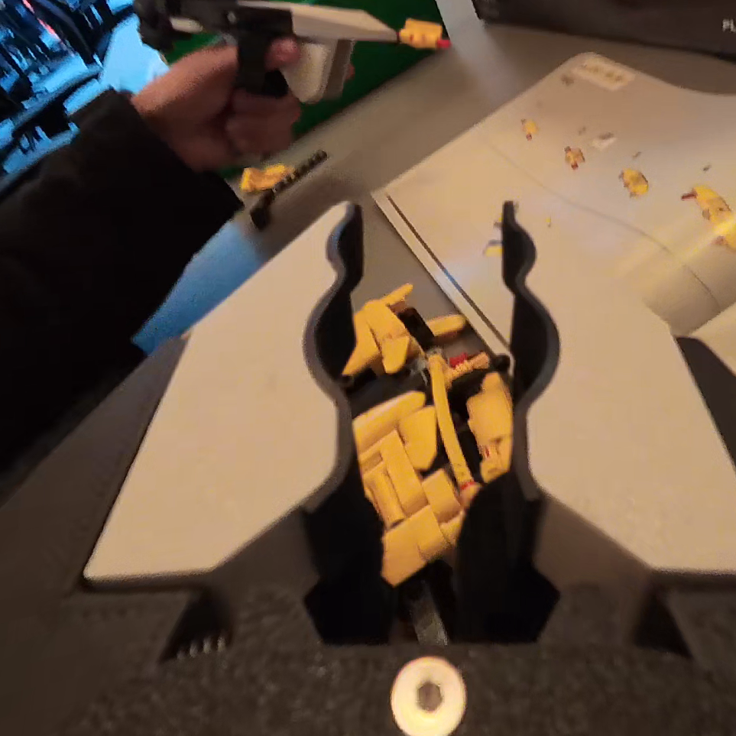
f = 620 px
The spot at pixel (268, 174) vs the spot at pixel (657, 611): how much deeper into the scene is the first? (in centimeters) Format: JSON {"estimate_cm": 48.6}
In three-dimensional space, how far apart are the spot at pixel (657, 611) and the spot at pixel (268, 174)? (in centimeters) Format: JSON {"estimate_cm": 54.1}
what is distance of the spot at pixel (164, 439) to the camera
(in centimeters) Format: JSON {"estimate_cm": 8.3}
